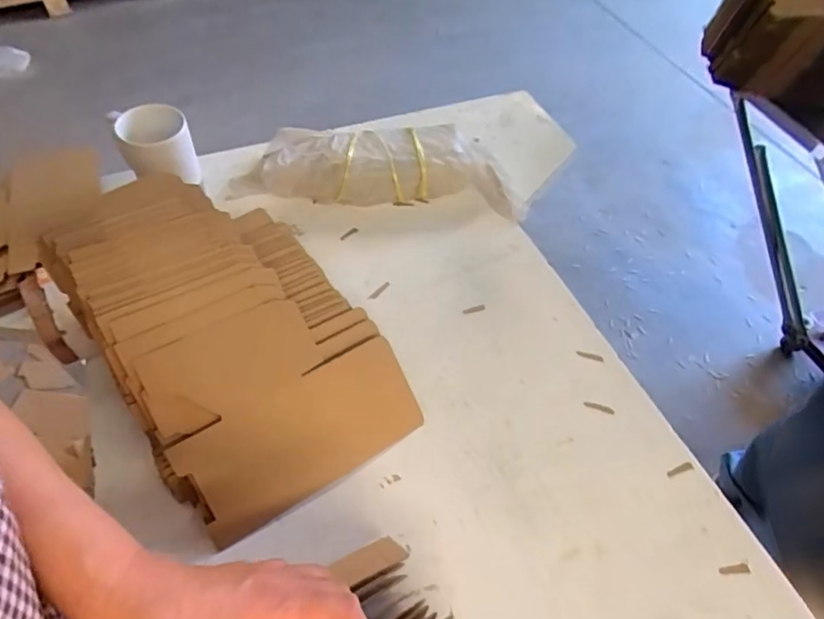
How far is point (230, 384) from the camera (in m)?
0.489
